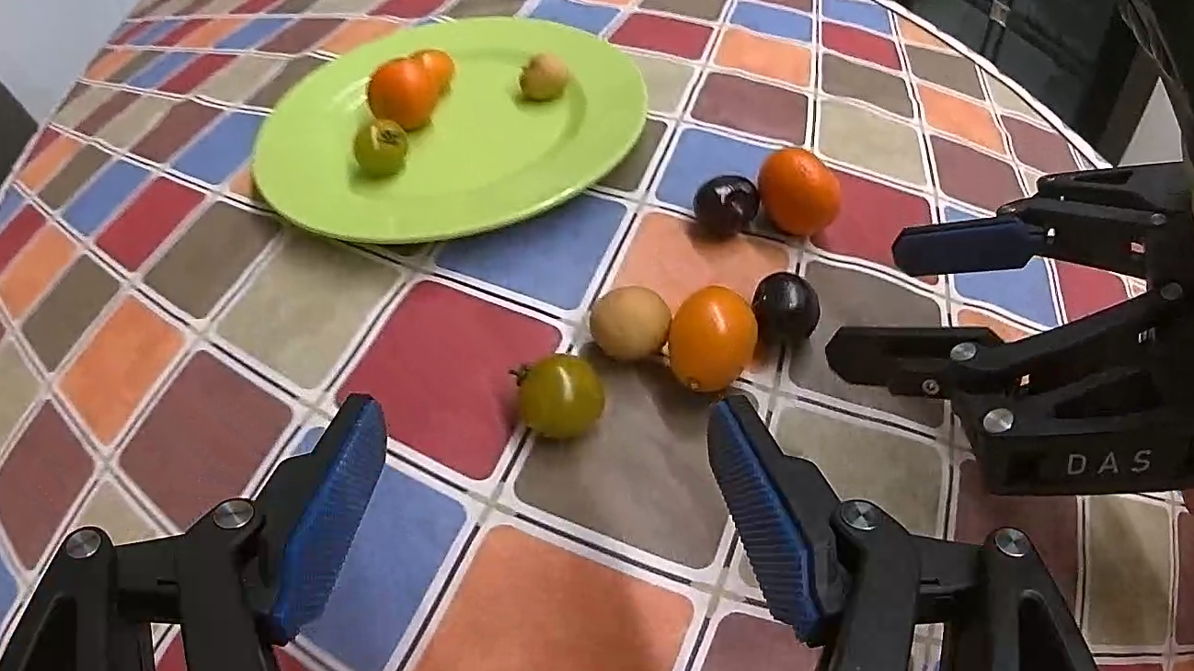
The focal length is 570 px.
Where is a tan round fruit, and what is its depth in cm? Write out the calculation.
Pixel: (629, 324)
Edge pixels: (589, 324), (669, 324)
Size in the image = 669 - 589 = 80 px
Real size ≈ 2.8 cm
Distance from the camera = focal length · real size / size in the image = 570 · 2.8 / 80 = 19.9 cm
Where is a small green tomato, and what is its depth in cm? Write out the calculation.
Pixel: (560, 396)
Edge pixels: (516, 401), (605, 393)
Size in the image = √((605 - 516)² + (401 - 393)²) = 89 px
Real size ≈ 2.8 cm
Distance from the camera = focal length · real size / size in the image = 570 · 2.8 / 89 = 17.9 cm
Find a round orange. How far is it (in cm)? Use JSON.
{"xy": [799, 191], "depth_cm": 22.0}
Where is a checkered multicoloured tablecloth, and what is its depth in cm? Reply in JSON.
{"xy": [554, 626], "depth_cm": 14.1}
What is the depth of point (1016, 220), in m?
0.138
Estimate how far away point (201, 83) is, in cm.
40.7
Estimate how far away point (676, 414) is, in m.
0.187
